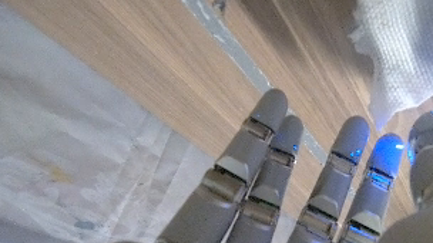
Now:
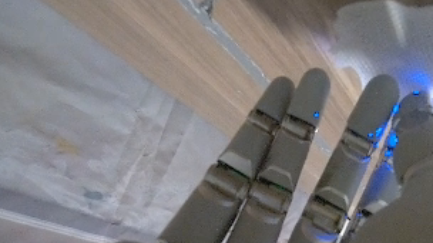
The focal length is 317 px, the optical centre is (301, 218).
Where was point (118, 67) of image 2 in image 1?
[116, 97]
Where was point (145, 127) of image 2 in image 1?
[141, 156]
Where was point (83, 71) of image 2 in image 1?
[80, 100]
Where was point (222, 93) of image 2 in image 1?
[223, 113]
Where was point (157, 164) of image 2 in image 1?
[152, 193]
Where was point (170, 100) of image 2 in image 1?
[166, 129]
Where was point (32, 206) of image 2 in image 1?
[19, 237]
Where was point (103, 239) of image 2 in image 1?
out of view
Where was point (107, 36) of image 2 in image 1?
[107, 63]
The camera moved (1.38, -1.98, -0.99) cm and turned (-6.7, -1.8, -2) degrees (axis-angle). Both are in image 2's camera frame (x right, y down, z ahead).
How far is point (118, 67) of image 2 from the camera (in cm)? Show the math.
Match in image 1: (116, 97)
Lens distortion: small, but non-square pixels can throw off triangulation
Depth ~ 38.6 cm
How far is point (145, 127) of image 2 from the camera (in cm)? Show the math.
Match in image 1: (141, 156)
Lens distortion: small, but non-square pixels can throw off triangulation
Depth ~ 43.0 cm
